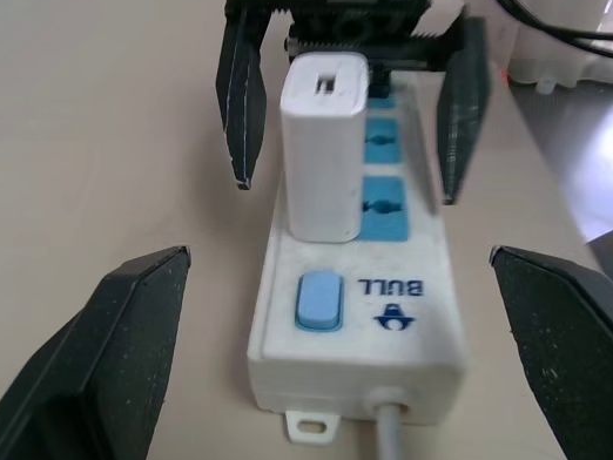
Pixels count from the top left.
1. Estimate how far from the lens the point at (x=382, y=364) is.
The point at (x=382, y=364) has a depth from the camera of 114 mm.
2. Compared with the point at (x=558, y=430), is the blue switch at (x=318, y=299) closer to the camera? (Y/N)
N
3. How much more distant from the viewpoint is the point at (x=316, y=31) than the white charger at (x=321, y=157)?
Depth-wise, the point at (x=316, y=31) exceeds the white charger at (x=321, y=157) by 56 mm.
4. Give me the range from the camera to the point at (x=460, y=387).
In this image, the depth of the point at (x=460, y=387) is roughly 119 mm.
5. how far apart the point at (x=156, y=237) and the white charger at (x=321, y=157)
The white charger at (x=321, y=157) lies at a distance from the point at (x=156, y=237) of about 96 mm.
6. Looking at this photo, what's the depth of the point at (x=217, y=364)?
From the look of it, the point at (x=217, y=364) is 147 mm from the camera.
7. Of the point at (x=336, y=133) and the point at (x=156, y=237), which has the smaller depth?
Looking at the point at (x=336, y=133) and the point at (x=156, y=237), the camera sits closer to the point at (x=336, y=133).
